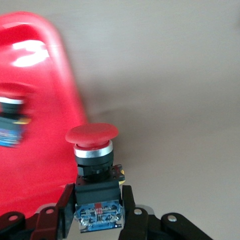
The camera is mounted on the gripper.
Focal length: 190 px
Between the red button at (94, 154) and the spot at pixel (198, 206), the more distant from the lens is the spot at pixel (198, 206).
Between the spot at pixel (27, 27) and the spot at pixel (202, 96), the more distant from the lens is the spot at pixel (202, 96).
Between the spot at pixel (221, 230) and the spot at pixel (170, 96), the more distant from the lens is the spot at pixel (221, 230).
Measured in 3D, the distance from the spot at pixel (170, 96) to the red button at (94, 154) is 18 centimeters.
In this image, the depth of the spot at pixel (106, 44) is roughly 25 centimeters.
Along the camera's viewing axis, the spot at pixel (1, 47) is 24 centimeters out.
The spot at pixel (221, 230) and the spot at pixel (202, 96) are 26 centimeters apart.
